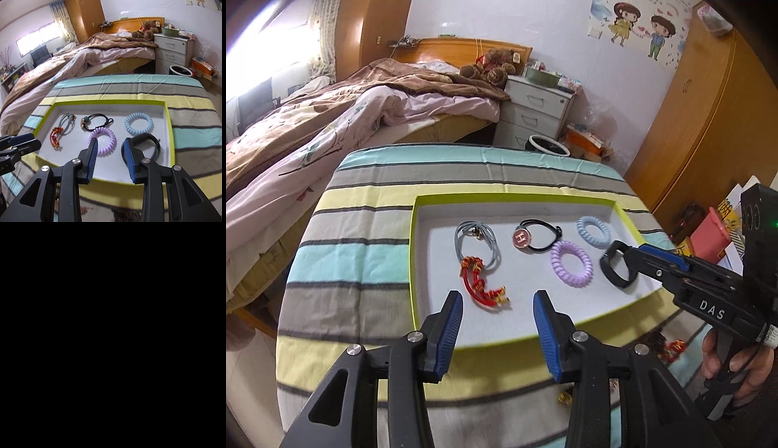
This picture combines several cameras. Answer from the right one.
depth to the bed at (x=364, y=103) (centimetres) = 43.8
the white nightstand at (x=533, y=111) depth (centimetres) = 107.6
less depth (the pink charm at (x=521, y=238) vs the blue coil at (x=593, y=231)) = pink charm
lens-to-purple coil at (x=571, y=263) distance (centimetres) = 22.8
pixel (x=505, y=292)/pixel (x=423, y=350) farther from lens = pixel (x=505, y=292)
